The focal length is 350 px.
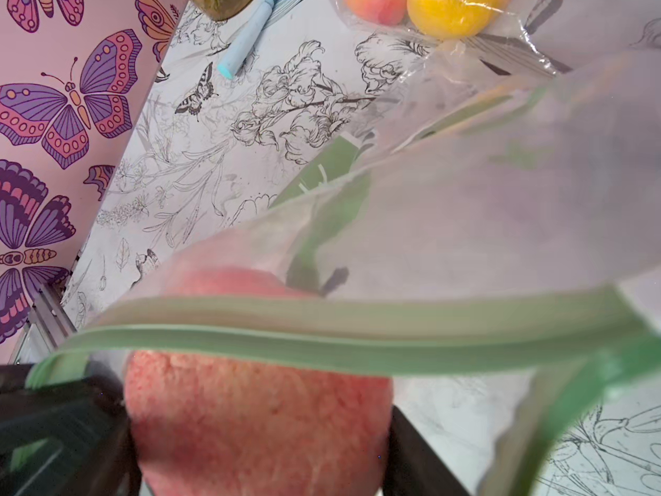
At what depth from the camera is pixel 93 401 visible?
0.079 metres

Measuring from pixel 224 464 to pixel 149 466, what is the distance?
0.019 meters

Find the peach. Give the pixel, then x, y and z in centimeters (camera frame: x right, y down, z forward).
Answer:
[254,435], at (-1.6, 3.6, 7.3)

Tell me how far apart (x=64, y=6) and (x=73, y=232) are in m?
0.366

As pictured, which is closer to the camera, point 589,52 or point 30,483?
point 30,483

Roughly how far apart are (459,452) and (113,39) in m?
0.720

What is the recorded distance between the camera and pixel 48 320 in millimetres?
552

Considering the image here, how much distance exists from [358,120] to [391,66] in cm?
5.7

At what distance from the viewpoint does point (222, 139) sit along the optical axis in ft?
1.449

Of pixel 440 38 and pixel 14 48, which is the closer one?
pixel 440 38

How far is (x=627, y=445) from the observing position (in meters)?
0.244

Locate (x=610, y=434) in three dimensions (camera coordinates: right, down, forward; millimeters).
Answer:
(155, 98, 247)

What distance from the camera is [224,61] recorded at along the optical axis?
42.1cm

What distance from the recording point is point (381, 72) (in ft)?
1.171

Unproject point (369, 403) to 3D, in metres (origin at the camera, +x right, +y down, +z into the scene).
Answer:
(0.007, 0.031, 0.081)

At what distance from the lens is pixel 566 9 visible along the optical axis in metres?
0.299

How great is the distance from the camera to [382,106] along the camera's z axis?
346 millimetres

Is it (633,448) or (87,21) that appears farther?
(87,21)
